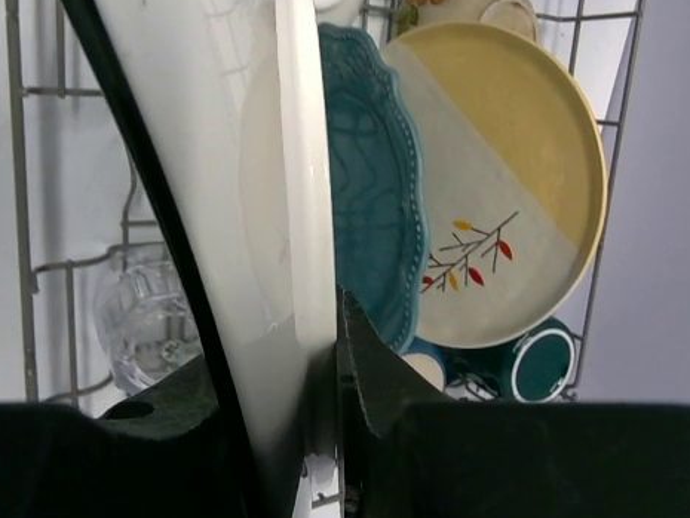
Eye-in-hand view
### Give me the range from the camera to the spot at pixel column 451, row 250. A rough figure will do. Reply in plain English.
In this image, the depth of the spot at pixel column 451, row 250 is roughly 39 cm.

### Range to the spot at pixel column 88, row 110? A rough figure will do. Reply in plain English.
From the viewpoint of this photo, the spot at pixel column 88, row 110 is 36 cm away.

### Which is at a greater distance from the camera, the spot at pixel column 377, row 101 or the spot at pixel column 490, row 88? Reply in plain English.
Of the spot at pixel column 377, row 101 and the spot at pixel column 490, row 88, the more remote from the camera is the spot at pixel column 490, row 88.

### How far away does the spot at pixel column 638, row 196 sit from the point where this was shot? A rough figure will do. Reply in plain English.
In camera coordinates, the spot at pixel column 638, row 196 has a depth of 55 cm.

